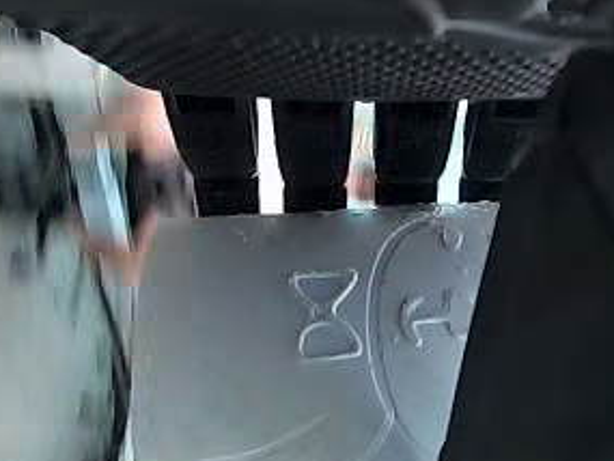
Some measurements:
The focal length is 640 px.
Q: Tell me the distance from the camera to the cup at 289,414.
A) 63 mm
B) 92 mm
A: B
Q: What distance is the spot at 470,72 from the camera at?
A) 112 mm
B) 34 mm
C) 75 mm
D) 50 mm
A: C
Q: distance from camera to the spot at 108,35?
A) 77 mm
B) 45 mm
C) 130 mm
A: A
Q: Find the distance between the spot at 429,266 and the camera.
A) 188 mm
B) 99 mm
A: B
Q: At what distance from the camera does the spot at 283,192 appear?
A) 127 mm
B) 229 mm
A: A
